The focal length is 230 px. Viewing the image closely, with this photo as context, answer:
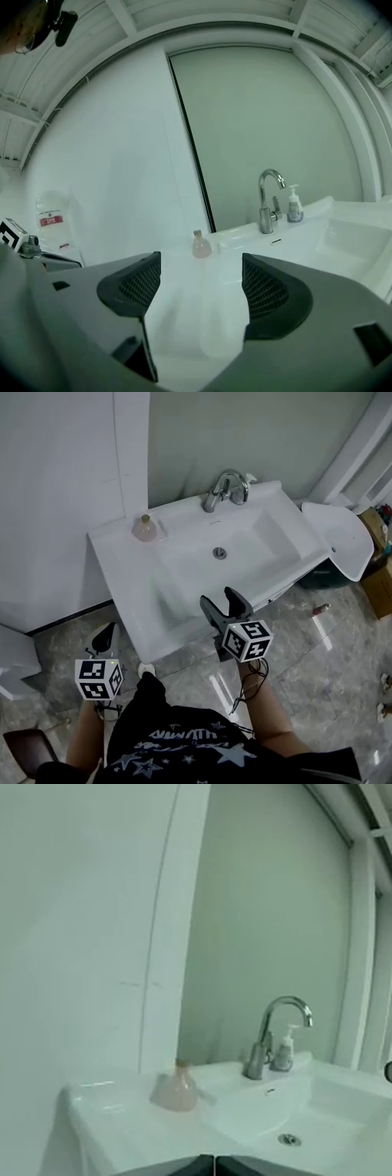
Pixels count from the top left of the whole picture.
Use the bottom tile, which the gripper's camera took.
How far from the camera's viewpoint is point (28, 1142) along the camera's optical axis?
1.083 ft

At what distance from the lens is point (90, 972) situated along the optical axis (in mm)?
438

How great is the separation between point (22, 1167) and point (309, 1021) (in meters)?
0.758

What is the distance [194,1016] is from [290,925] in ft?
2.321

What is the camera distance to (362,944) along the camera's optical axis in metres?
1.615

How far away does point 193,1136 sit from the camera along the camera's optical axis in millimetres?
333

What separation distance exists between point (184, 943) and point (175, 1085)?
324 mm

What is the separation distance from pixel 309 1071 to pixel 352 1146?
357mm

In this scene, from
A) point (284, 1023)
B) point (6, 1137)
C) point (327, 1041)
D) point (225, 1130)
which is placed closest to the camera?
point (6, 1137)

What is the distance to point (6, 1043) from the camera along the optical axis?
1.115ft

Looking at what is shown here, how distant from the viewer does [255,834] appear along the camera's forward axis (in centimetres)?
96.8

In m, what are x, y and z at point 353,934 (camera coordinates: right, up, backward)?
(1.220, 0.411, -1.666)

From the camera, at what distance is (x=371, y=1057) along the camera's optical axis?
208.9 cm

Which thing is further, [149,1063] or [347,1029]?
[347,1029]

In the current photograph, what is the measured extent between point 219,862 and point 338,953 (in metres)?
1.162

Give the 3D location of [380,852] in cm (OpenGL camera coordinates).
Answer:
(177.2, 139.5, -194.4)

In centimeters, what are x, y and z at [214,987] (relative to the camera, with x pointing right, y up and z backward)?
(6.3, -2.5, -80.5)

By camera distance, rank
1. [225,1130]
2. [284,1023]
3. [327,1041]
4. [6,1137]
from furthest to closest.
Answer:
[327,1041]
[284,1023]
[225,1130]
[6,1137]

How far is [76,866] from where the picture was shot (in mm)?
424

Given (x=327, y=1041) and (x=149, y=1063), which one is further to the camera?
(x=327, y=1041)

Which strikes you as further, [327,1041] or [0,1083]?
[327,1041]

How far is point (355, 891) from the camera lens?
67.63 inches

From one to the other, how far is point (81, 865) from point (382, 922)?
3034 mm
